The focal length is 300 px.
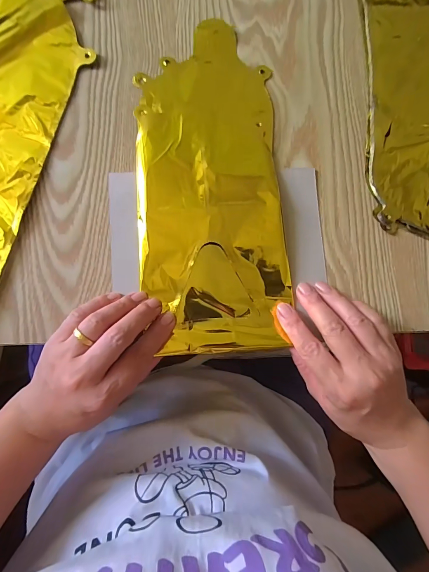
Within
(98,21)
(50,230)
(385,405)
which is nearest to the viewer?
(385,405)

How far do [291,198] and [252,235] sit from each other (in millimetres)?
55

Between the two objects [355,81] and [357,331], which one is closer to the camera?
[357,331]

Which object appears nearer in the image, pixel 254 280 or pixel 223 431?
pixel 254 280

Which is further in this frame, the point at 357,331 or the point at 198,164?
the point at 198,164

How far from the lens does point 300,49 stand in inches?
11.99

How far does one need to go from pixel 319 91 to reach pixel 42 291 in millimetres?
325

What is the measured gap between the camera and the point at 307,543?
190 millimetres

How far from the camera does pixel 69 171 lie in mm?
269

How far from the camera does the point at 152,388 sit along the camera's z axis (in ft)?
1.160

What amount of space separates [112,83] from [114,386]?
0.272 m

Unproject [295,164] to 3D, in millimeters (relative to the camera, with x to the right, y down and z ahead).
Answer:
(78, -117, 288)

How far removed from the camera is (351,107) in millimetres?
302

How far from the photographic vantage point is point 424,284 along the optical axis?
28.5cm

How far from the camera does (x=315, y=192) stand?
0.936 ft

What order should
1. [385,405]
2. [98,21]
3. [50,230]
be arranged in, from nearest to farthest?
[385,405] < [50,230] < [98,21]

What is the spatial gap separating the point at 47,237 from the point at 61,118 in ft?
0.367

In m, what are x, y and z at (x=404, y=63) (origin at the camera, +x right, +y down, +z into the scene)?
(0.196, -0.229, 0.308)

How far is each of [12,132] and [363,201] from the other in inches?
12.94

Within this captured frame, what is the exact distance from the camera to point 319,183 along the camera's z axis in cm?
28.7

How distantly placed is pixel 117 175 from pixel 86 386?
0.182 meters

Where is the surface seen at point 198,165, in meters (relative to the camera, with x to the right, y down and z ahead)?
(-0.015, -0.107, 0.266)

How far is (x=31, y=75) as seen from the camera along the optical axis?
0.890 ft
